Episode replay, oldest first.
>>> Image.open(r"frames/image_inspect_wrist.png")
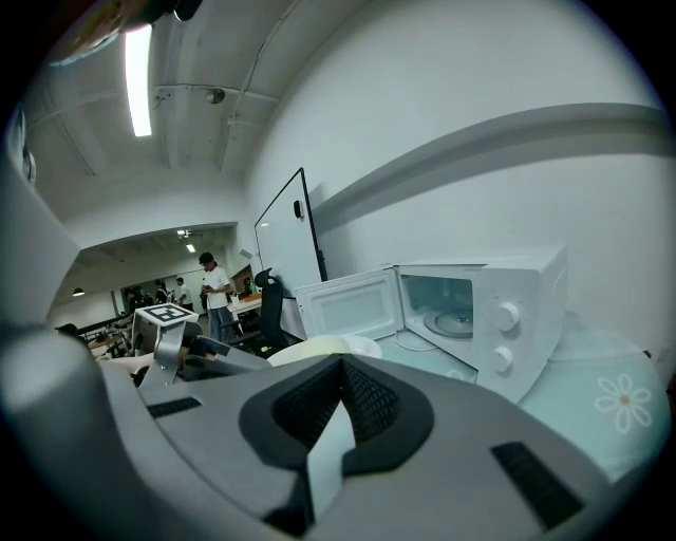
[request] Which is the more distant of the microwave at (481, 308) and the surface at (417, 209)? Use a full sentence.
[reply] Of the microwave at (481, 308) and the surface at (417, 209), the more remote from the camera is the surface at (417, 209).
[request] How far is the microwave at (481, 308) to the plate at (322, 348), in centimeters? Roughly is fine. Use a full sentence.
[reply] As the crow flies, the microwave at (481, 308) to the plate at (322, 348) is 30 centimeters.
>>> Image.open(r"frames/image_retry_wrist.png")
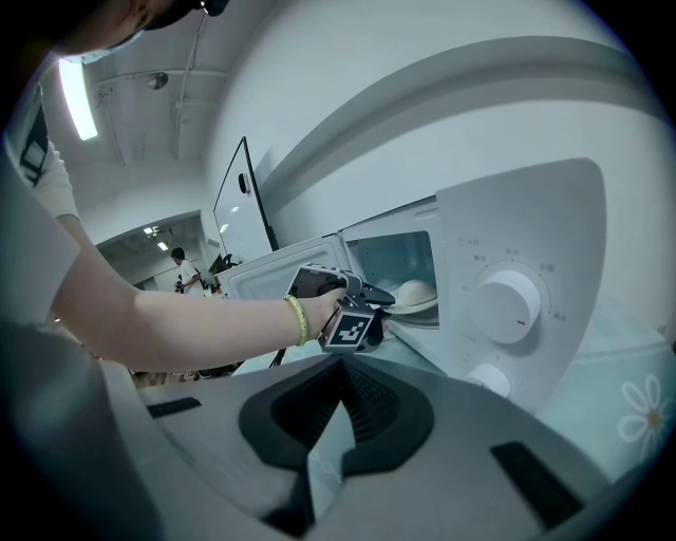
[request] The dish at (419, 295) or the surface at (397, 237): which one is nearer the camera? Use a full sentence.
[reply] The dish at (419, 295) and the surface at (397, 237) differ in depth, and the closer of them is the dish at (419, 295).
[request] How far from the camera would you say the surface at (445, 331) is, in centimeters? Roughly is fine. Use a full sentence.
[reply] The distance between the lens and the surface at (445, 331) is 17 centimeters.
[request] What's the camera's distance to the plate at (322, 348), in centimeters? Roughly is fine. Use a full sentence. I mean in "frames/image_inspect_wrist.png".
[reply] Measured from the camera, the plate at (322, 348) is 20 centimeters away.
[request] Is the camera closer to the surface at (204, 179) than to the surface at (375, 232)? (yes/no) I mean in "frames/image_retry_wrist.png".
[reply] no
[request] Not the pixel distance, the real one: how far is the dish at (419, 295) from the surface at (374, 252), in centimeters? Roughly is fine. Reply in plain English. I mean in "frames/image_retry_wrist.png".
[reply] Straight-line distance, the dish at (419, 295) to the surface at (374, 252): 19 centimeters.
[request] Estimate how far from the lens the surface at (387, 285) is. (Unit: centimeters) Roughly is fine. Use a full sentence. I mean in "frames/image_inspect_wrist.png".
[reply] From the lens, the surface at (387, 285) is about 54 centimeters away.
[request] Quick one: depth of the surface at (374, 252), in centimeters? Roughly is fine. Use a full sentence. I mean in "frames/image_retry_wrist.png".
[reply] Along the camera's viewing axis, the surface at (374, 252) is 45 centimeters out.
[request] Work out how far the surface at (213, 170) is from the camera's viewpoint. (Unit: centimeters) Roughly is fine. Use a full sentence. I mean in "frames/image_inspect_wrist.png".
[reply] The camera is separated from the surface at (213, 170) by 212 centimeters.
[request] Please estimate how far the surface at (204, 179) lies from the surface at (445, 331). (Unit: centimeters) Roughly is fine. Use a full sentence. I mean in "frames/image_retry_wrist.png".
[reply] Measured point to point, the surface at (204, 179) and the surface at (445, 331) are 333 centimeters apart.
